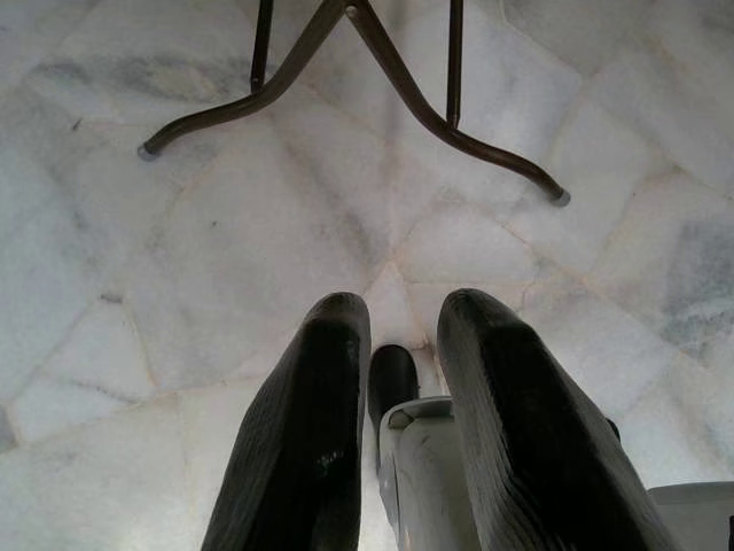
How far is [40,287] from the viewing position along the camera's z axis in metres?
0.661

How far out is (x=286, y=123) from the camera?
719 millimetres

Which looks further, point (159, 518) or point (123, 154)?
point (123, 154)

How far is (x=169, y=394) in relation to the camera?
0.639 metres

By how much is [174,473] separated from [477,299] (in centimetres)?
65.0

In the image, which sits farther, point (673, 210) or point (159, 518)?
point (673, 210)

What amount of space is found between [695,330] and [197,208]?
29.95 inches

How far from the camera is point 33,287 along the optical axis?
66.0 centimetres

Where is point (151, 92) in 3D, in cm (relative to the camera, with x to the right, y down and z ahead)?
(-34.4, -28.9, 72.4)

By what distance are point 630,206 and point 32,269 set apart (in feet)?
2.938

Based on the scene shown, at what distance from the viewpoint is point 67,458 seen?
0.620 m

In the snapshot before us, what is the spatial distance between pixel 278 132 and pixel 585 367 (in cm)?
57.6

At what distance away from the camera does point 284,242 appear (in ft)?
2.251

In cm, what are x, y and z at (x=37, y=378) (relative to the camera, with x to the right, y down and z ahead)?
(-46.0, 14.0, 63.6)

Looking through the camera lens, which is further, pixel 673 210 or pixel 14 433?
pixel 673 210

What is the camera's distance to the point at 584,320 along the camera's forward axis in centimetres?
67.7

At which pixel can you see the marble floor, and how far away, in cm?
[231, 231], 68.7 cm

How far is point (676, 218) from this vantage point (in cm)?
71.2
